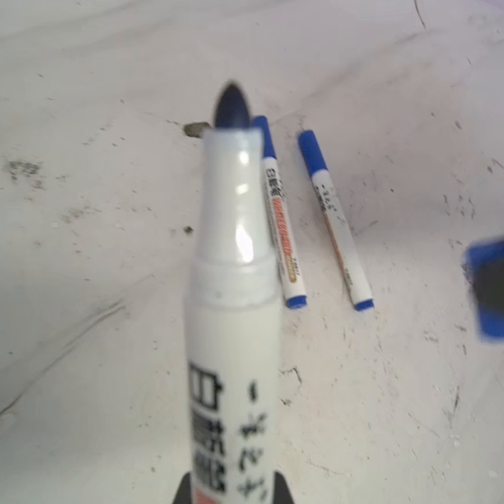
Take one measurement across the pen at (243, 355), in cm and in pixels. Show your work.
Physical size ≈ 1.3 cm
Edges: (187, 355), (278, 355)
Size in pixels = 278 - 187 = 91 px
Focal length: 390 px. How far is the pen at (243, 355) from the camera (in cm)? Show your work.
Distance from the camera = focal length * physical size / size in pixels = 390 * 1.3 / 91 = 5.6 cm
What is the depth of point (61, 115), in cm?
24.3
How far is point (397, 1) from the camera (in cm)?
45.6
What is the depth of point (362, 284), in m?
0.278
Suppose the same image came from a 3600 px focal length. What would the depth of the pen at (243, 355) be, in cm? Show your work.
Distance from the camera = focal length * physical size / size in pixels = 3600 * 1.3 / 91 = 51.4 cm
